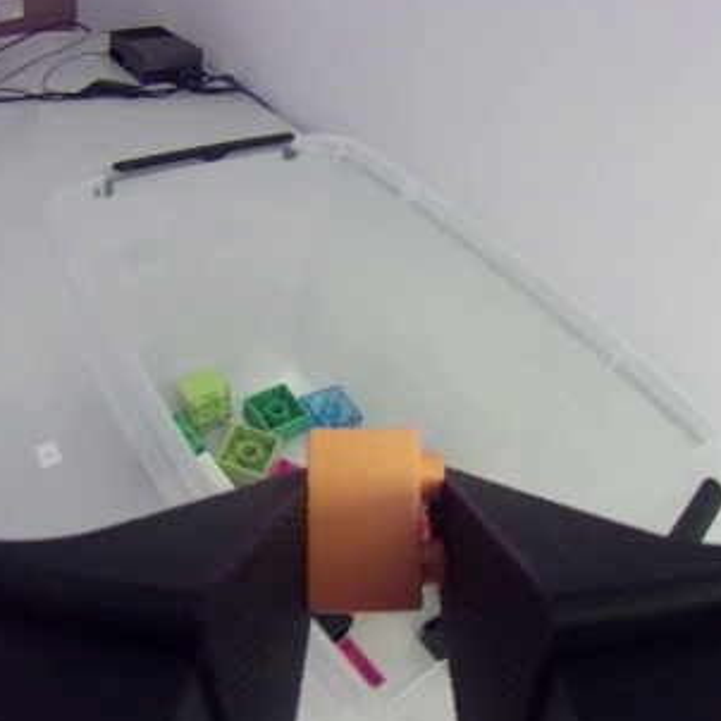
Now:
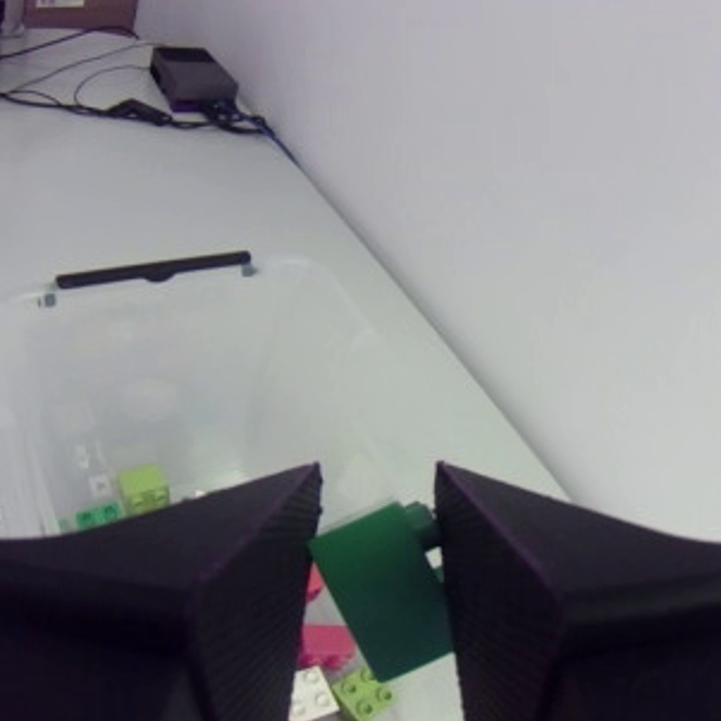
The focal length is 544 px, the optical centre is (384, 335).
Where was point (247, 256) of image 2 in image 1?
[289, 136]
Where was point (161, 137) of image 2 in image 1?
[136, 108]
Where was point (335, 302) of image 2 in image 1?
[378, 166]
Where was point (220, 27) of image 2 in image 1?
[169, 7]
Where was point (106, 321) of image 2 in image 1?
[164, 210]
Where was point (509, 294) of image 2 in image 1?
[508, 185]
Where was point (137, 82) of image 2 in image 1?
[100, 66]
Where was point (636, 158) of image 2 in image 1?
[606, 40]
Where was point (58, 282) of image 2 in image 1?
[116, 168]
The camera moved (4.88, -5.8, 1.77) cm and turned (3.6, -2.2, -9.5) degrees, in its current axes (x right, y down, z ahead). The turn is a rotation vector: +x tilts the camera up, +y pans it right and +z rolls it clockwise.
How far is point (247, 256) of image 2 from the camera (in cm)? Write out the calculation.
In image 1: (289, 136)
Lens distortion: too large to triangulate
Estimated depth: about 28.3 cm
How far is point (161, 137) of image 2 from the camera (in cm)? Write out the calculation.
In image 1: (136, 108)
Lens distortion: too large to triangulate
Estimated depth: about 74.3 cm
